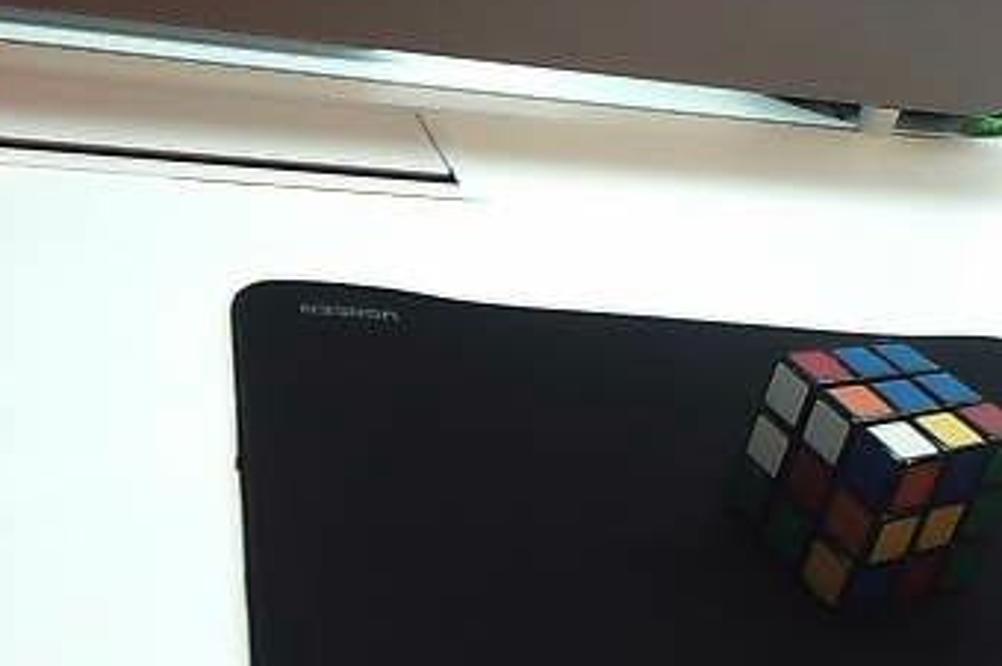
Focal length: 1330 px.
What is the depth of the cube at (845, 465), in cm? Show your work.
True span ≈ 8.0 cm
Edge pixels: (749, 428), (996, 525)
Span in pixels = √((996 - 749)² + (525 - 428)²) = 265 px
Depth = focal length × true span / span in pixels = 1330 × 8.0 / 265 = 40.2 cm
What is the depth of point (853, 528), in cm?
38.8
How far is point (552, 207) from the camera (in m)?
0.627
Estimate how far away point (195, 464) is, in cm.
39.5
